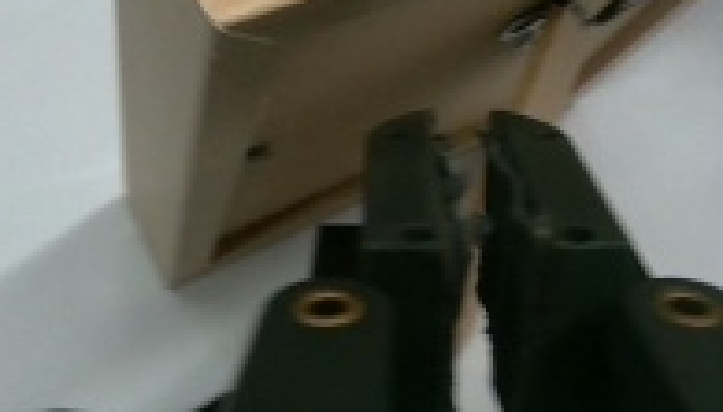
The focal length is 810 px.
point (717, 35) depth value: 24.5 centimetres
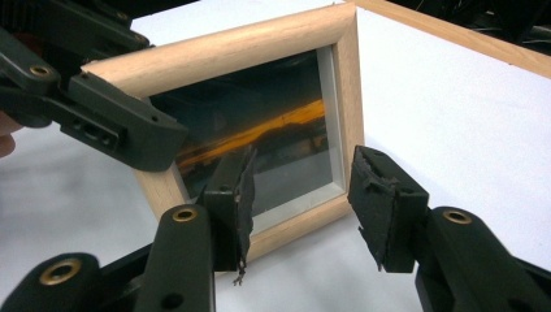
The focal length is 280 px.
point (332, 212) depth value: 17.1 centimetres
